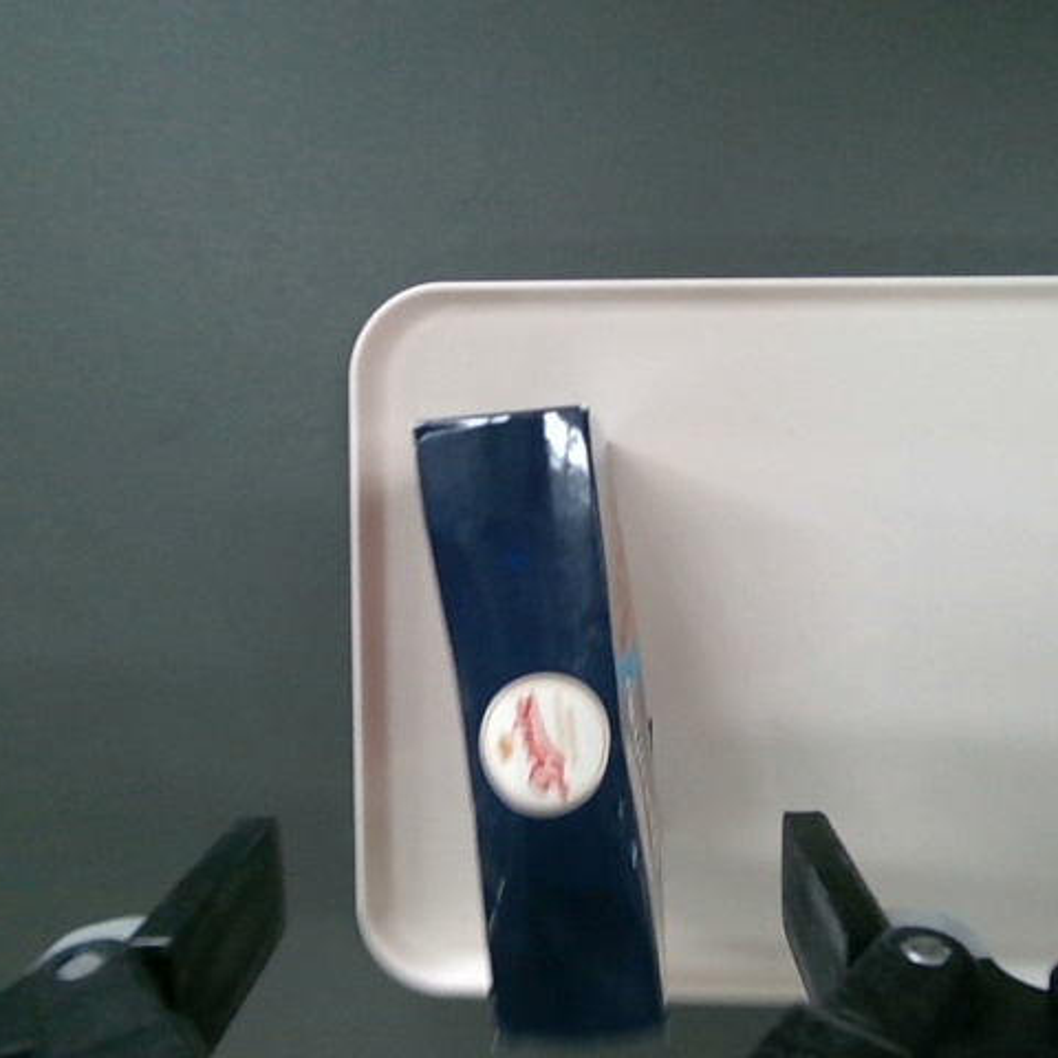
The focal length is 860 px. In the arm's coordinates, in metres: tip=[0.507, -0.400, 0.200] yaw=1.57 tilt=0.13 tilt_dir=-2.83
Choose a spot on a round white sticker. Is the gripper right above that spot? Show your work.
Round white sticker: pixel (545, 732)
Going straight down, the gripper lands at: (537, 770)
Gap right in the picture ~ 0.002 m
Gap up in the picture ~ 0.009 m
Picture right, in the arm's axes = (cos(yaw), sin(yaw)) = (cos(1.57), sin(1.57)) = (0.001, 1.000)
Picture up, in the arm's axes = (-sin(yaw), cos(yaw)) = (-1.000, 0.001)
Move = gap right * picture right + gap up * picture up = 0.002 * (0.001, 1.000) + 0.009 * (-1.000, 0.001) = (-0.009, 0.002) m
Target = tip + move = (0.507, -0.400) + (-0.009, 0.002) = (0.498, -0.398) m
Length of the move = sqrt((-0.009)**2 + 0.002**2) = 0.009 m
Lined up (within 0.02 m)? 0.009 < 0.02, so yes
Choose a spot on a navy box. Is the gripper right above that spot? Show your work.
Navy box: pixel (521, 512)
Going straight down, the gripper lands at: (537, 770)
Gap right in the picture ~ -0.004 m
Gap up in the picture ~ 0.058 m
Picture right, in the arm's axes = (cos(yaw), sin(yaw)) = (cos(1.57), sin(1.57)) = (0.001, 1.000)
Picture up, in the arm's axes = (-sin(yaw), cos(yaw)) = (-1.000, 0.001)
Move = gap right * picture right + gap up * picture up = -0.004 * (0.001, 1.000) + 0.058 * (-1.000, 0.001) = (-0.058, -0.004) m
Target = tip + move = (0.507, -0.400) + (-0.058, -0.004) = (0.449, -0.404) m
Length of the move = sqrt((-0.058)**2 + (-0.004)**2) = 0.058 m
Lined up (within 0.02 m)? 0.058 >= 0.02, so no
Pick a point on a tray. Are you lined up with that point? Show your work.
Tray: pixel (957, 527)
Going straight down, the gripper lands at: (537, 770)
Gap right in the picture ~ 0.152 m
Gap up in the picture ~ 0.049 m
Picture right, in the arm's axes = (cos(yaw), sin(yaw)) = (cos(1.57), sin(1.57)) = (0.001, 1.000)
Picture up, in the arm's axes = (-sin(yaw), cos(yaw)) = (-1.000, 0.001)
Move = gap right * picture right + gap up * picture up = 0.152 * (0.001, 1.000) + 0.049 * (-1.000, 0.001) = (-0.049, 0.152) m
Target = tip + move = (0.507, -0.400) + (-0.049, 0.152) = (0.458, -0.248) m
Length of the move = sqrt((-0.049)**2 + 0.152**2) = 0.160 m
Lined up (within 0.02 m)? 0.160 >= 0.02, so no
